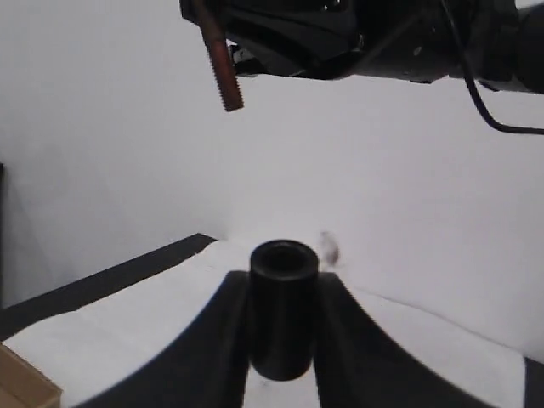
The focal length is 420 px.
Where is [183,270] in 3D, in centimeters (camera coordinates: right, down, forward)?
(-16.9, 16.0, 79.1)

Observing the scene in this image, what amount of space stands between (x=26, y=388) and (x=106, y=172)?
67.9cm

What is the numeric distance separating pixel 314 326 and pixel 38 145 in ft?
4.15

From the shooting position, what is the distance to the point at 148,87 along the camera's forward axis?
36.03 inches

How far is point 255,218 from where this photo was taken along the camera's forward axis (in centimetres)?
86.0

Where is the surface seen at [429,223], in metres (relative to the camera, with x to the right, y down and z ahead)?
(0.255, 0.062, 0.686)

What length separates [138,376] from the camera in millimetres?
68

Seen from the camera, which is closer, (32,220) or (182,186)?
(182,186)

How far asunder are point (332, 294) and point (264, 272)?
0.70 inches

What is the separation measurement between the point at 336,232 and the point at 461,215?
216 mm

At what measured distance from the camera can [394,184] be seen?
69.6cm

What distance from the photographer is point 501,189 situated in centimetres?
62.2

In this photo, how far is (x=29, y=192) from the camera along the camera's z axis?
123.3cm

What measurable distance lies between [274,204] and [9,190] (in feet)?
3.00

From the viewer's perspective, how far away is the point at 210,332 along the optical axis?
0.08 metres

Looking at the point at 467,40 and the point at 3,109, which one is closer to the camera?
the point at 467,40

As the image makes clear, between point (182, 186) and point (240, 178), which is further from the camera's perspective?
point (182, 186)

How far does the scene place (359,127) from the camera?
697 mm

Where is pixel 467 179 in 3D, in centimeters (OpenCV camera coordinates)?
(29.4, -0.9, 64.1)

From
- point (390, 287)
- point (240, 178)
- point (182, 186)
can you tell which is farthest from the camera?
point (182, 186)

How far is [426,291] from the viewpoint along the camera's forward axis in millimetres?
723

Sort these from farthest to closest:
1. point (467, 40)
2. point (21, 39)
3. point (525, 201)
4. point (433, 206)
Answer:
point (21, 39) > point (433, 206) > point (525, 201) > point (467, 40)

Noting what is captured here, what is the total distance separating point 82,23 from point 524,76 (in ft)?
3.19
